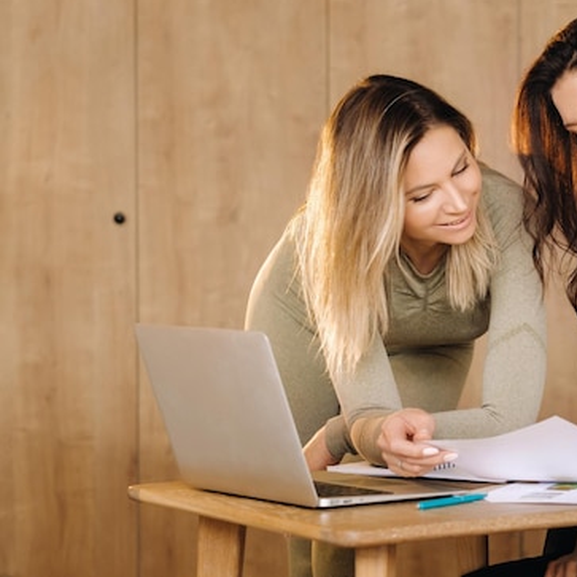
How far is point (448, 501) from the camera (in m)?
4.26
